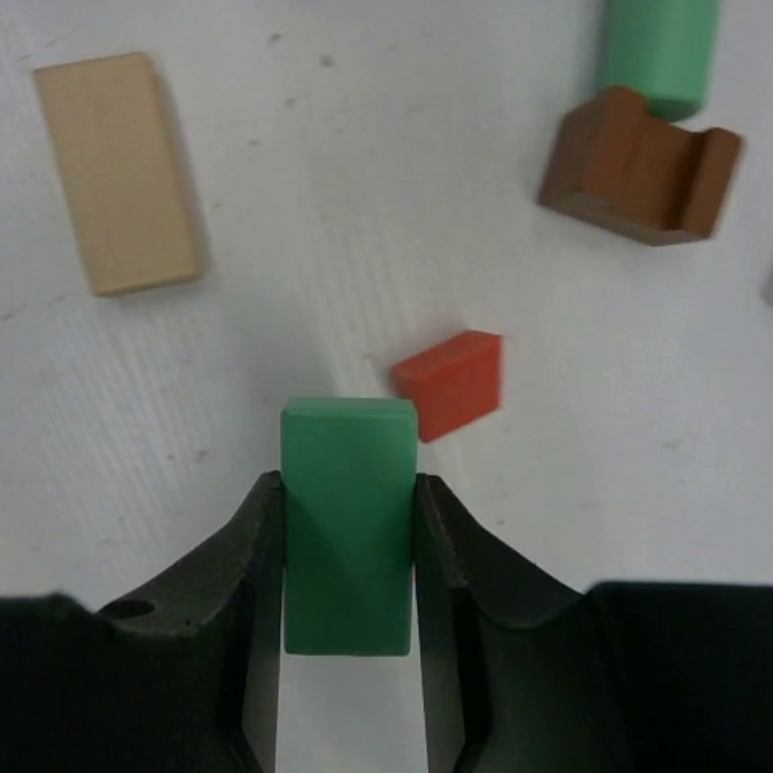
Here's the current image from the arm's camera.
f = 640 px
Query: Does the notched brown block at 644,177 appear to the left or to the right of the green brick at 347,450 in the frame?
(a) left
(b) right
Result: b
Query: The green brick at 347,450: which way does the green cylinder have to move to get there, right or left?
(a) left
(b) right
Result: a
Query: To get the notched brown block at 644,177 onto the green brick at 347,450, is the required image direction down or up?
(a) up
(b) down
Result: b
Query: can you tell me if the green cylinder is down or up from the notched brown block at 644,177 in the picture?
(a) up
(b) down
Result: a
